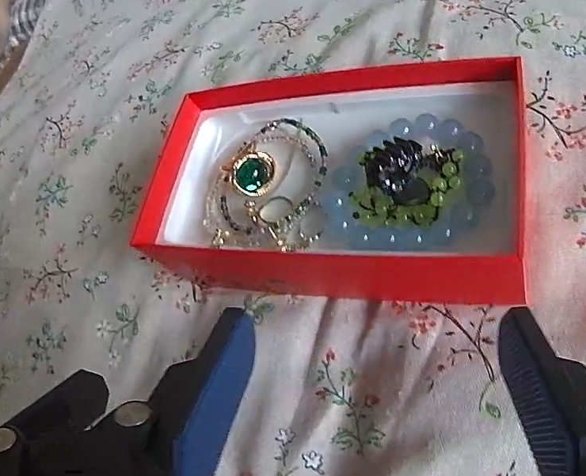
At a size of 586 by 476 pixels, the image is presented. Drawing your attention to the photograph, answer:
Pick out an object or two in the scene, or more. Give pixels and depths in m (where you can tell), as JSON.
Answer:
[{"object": "green-stoned gold ring", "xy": [253, 175]}, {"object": "red box", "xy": [348, 272], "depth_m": 0.193}, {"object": "pale blue bead bracelet", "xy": [478, 197]}]

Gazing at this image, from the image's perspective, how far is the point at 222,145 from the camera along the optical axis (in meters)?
0.265

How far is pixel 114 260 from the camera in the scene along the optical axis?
0.974ft

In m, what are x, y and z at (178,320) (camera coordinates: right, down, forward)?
(-0.065, 0.047, 0.269)

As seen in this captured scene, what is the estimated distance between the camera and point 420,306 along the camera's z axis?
8.39 inches

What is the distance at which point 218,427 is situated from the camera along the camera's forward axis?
3.53 inches

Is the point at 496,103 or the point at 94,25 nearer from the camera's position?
the point at 496,103

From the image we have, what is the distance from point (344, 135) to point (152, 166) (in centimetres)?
15.9

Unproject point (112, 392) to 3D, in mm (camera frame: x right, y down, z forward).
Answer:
(-109, 91, 265)

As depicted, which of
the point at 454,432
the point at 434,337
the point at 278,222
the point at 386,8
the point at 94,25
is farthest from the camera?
the point at 94,25

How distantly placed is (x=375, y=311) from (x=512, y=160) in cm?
9.4

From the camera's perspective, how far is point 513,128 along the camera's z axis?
178 mm

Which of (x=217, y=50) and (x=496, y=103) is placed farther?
(x=217, y=50)

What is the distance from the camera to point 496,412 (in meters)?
0.172

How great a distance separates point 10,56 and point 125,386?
27.92 inches

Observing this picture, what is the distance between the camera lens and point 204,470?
3.11 inches

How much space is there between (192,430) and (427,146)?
15.6 centimetres

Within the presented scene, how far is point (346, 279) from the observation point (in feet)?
0.661
